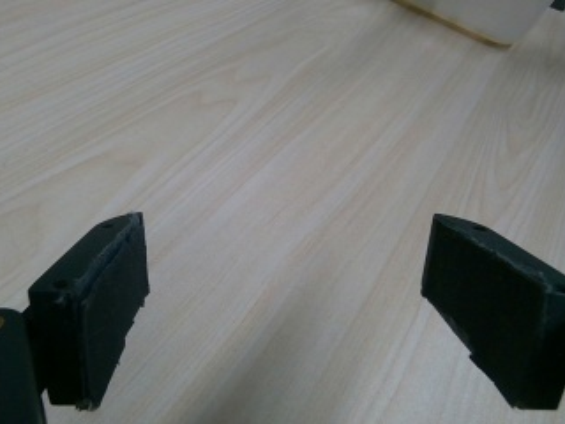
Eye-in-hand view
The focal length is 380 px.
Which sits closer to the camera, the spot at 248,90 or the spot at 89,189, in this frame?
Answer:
The spot at 89,189.
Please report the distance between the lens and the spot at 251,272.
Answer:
17.7 cm.
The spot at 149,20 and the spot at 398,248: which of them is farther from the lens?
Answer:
The spot at 149,20.
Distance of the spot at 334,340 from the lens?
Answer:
16.6 cm.
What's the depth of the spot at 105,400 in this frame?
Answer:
13.2 cm.
